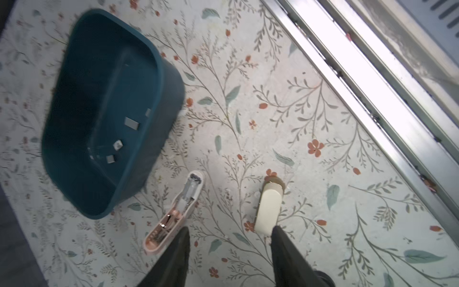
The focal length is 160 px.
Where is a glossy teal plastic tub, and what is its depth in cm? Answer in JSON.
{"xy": [117, 79], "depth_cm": 27.4}
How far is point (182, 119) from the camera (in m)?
0.247
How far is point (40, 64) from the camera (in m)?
0.340
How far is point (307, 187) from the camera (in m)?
0.201
